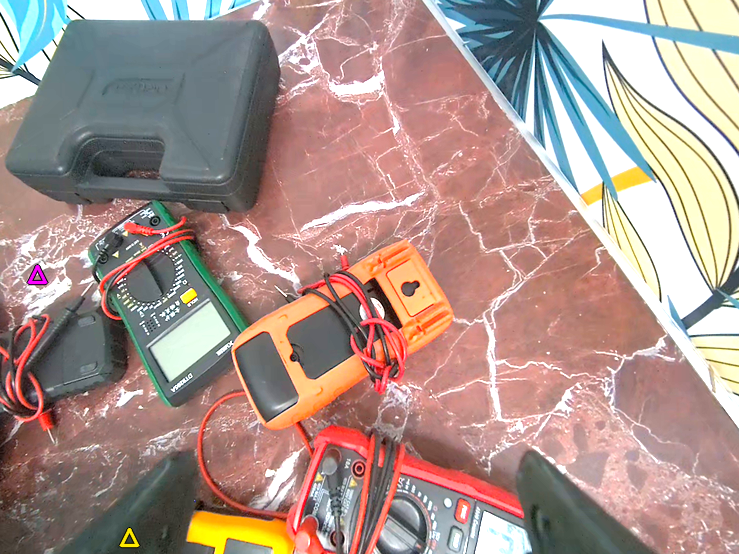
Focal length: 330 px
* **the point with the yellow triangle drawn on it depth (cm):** 6.6
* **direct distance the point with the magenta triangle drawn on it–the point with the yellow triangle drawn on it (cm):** 40.4
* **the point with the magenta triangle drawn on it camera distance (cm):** 33.0
